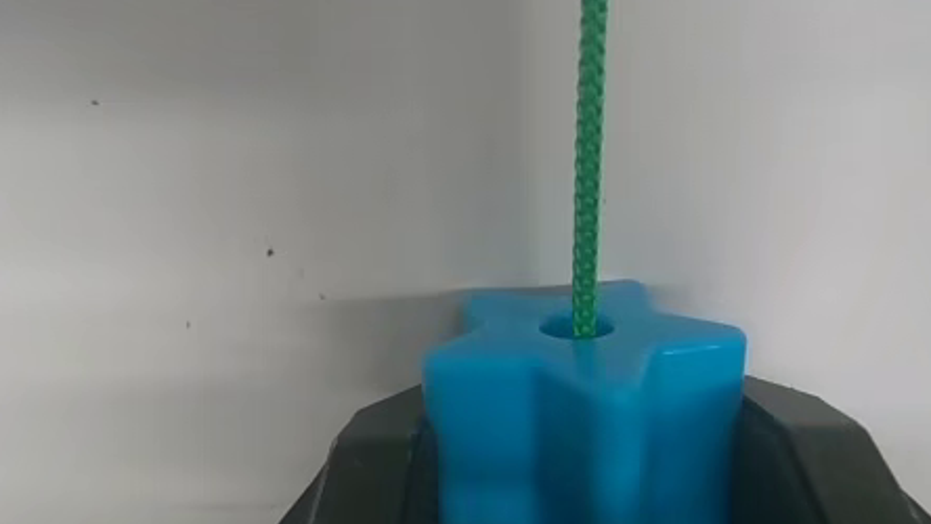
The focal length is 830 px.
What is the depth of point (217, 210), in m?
0.10
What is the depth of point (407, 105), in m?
0.10
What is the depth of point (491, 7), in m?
0.09
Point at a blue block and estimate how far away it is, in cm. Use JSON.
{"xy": [581, 447], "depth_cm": 7.8}
